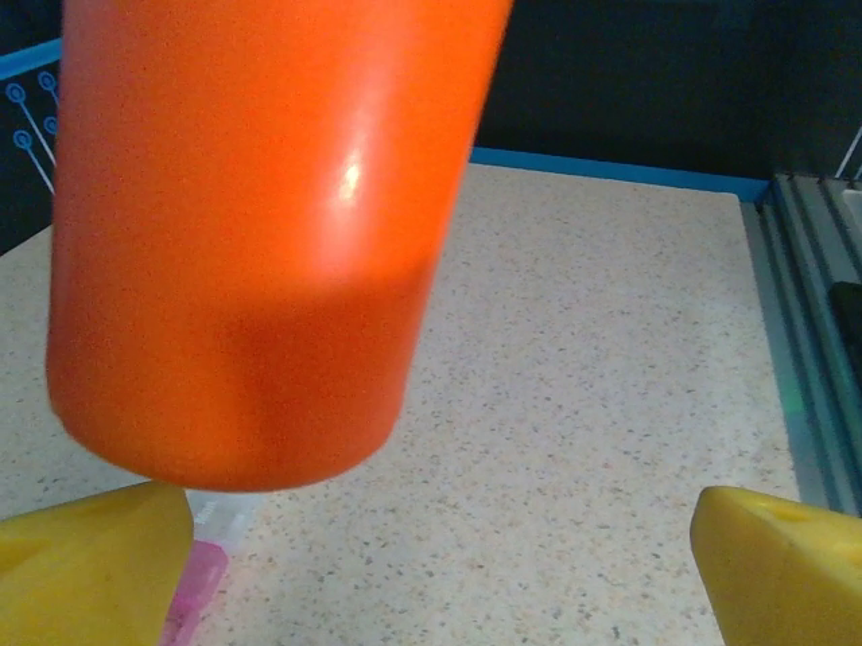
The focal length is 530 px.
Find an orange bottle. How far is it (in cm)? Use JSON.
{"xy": [261, 155], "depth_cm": 5.9}
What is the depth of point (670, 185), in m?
0.624
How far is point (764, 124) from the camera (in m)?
0.562
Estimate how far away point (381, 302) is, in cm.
7.2
